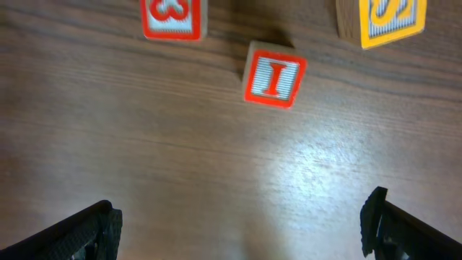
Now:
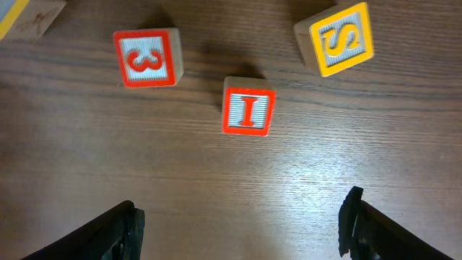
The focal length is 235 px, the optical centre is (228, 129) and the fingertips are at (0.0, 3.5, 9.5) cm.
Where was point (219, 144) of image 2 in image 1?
[235, 115]
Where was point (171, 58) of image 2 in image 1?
[199, 9]
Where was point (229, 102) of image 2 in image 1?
[256, 66]
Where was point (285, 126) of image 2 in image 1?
[307, 102]
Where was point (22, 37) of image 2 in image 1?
out of view
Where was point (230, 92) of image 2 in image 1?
[258, 55]
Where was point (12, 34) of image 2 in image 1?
out of view
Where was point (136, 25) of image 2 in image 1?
out of view
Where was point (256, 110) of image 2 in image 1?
[283, 78]
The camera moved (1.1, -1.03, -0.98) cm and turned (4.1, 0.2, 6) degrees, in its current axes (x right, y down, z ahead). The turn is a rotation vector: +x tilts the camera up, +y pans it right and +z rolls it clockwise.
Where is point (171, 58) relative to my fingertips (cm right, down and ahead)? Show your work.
In image 1: (199, 9)
Lens distortion: small
Without the rotation = (199, 9) rotated by (-4.1, -0.2, -6) degrees = (188, 33)
Shift in y = 33 - 58 = -25 px
Pixels from centre = 33 - 129 = -96 px
Depth = (focal length · move down - pixels from centre · move ahead) / shift = (235 · (-1.03) - (-96) · (-0.98)) / (-25) = (-242.05 - 94.08) / (-25) = -336.13 / (-25) = 13.4 cm
Right of the camera = (x - centre x) · depth / focal length = (171 - 228) · 13.4 / 235 = -3.3 cm
Down from the camera = (y - centre y) · depth / focal length = (58 - 129) · 13.4 / 235 = -4.0 cm
Offset = (right, down, depth) - fingertips = (-3.3, -4.0, 13.4) - (0.0, 3.5, 9.5) = (-3.3, -7.5, 3.9) cm
Is that point where the fingertips would close? no
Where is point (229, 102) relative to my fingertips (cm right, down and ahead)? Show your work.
In image 1: (256, 66)
Lens distortion: small
Without the rotation = (256, 66) rotated by (-4.1, -0.2, -6) degrees = (249, 81)
Shift in y = 81 - 102 = -21 px
Pixels from centre = 81 - 129 = -48 px
Depth = (focal length · move down - pixels from centre · move ahead) / shift = (235 · (-1.03) - (-48) · (-0.98)) / (-21) = (-242.05 - 47.04) / (-21) = -289.09 / (-21) = 13.8 cm
Right of the camera = (x - centre x) · depth / focal length = (229 - 228) · 13.8 / 235 = 0.1 cm
Down from the camera = (y - centre y) · depth / focal length = (102 - 129) · 13.8 / 235 = -1.6 cm
Offset = (right, down, depth) - fingertips = (0.1, -1.6, 13.8) - (0.0, 3.5, 9.5) = (0.1, -5.1, 4.3) cm
Is that point where the fingertips would close? no
